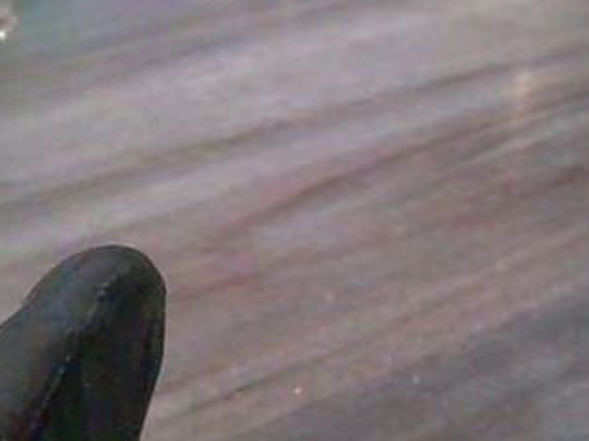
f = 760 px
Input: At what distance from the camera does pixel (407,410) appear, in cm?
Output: 15
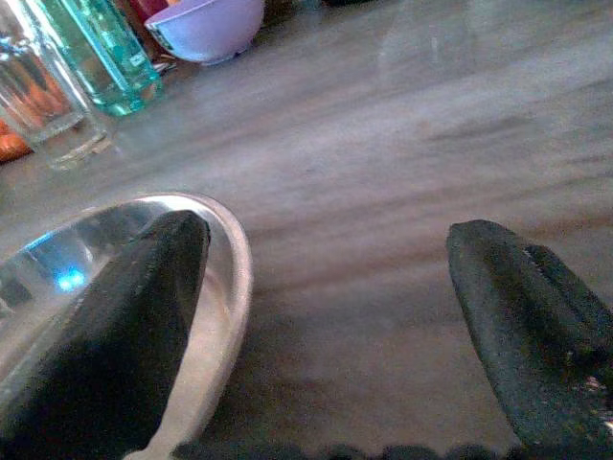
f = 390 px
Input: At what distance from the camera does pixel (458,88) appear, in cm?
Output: 20
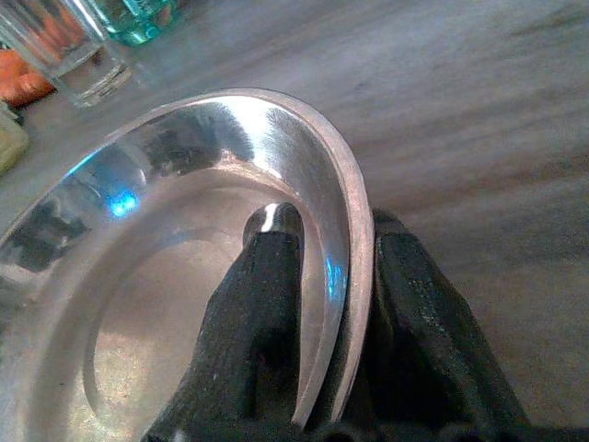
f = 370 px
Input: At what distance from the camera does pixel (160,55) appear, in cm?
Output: 31
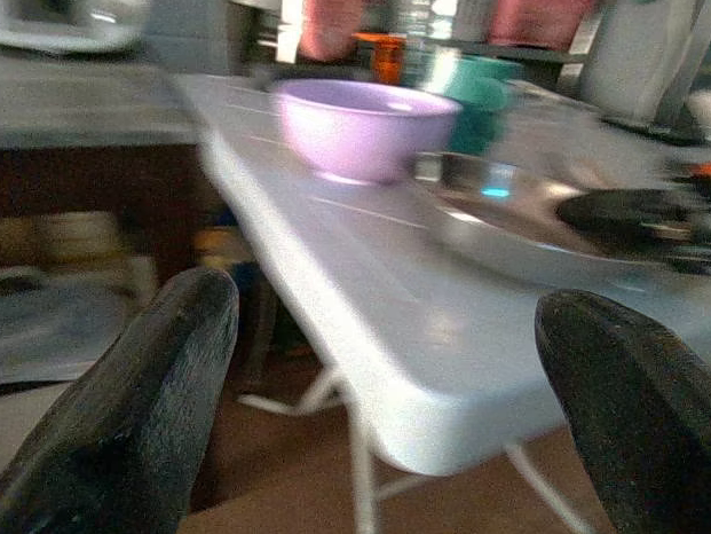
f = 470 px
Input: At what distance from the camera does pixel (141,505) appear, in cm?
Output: 6
